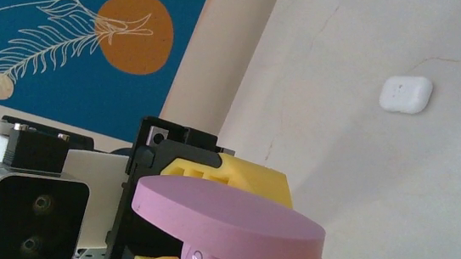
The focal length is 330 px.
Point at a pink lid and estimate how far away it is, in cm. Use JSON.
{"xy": [235, 225], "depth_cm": 7.8}
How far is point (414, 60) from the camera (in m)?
0.42
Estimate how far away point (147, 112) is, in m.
0.75
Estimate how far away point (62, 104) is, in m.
0.67
